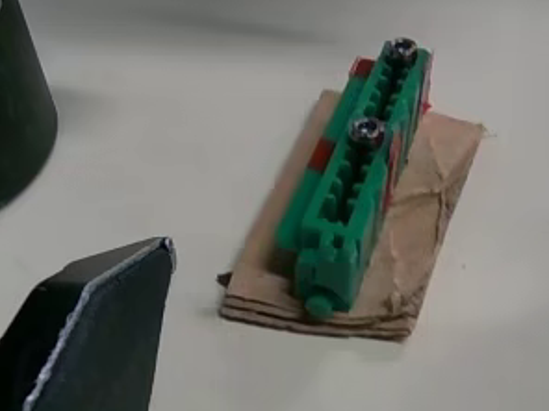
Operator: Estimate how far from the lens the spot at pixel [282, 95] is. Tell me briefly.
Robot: Maybe 0.139 m.
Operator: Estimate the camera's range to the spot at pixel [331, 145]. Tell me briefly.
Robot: I'd estimate 0.111 m.
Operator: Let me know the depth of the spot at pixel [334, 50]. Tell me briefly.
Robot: Estimated at 0.148 m.
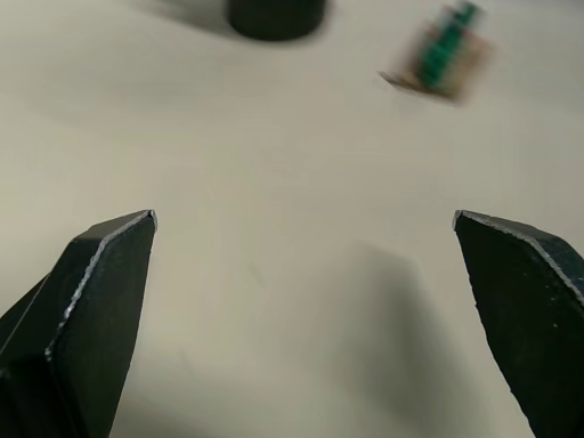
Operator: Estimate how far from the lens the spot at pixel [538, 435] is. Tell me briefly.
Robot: Maybe 0.075 m.
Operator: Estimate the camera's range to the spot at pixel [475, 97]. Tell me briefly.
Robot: I'd estimate 0.177 m.
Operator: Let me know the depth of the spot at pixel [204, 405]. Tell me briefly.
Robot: Estimated at 0.094 m.
